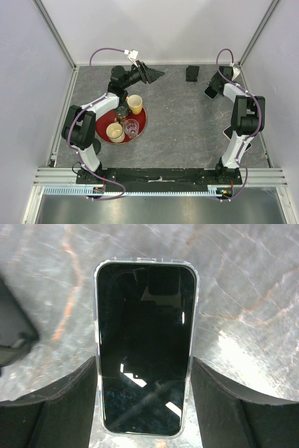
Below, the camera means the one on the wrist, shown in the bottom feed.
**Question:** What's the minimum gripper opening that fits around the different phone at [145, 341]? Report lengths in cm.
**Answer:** approx. 7.5 cm

